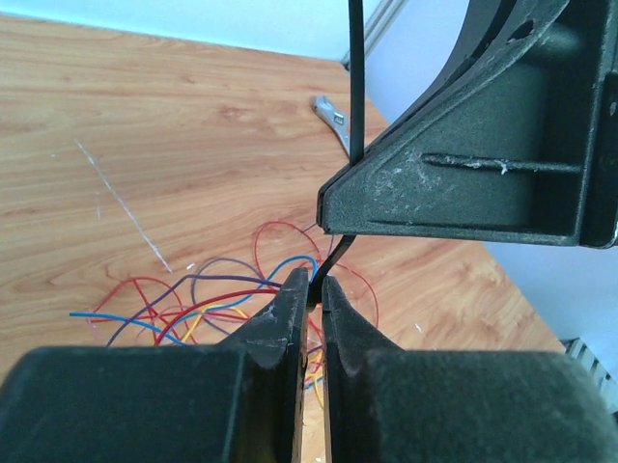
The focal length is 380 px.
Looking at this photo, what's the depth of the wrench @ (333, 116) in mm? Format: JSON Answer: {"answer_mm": 635}
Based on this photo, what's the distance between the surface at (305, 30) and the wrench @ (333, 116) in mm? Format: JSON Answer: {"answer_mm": 209}
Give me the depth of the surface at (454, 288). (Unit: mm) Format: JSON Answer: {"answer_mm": 561}
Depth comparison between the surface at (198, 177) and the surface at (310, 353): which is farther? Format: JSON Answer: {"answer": "surface at (198, 177)"}
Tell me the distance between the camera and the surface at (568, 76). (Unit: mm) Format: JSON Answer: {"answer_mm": 111}
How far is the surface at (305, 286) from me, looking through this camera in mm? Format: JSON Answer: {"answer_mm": 125}
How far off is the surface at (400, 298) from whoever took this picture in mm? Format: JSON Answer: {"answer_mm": 487}
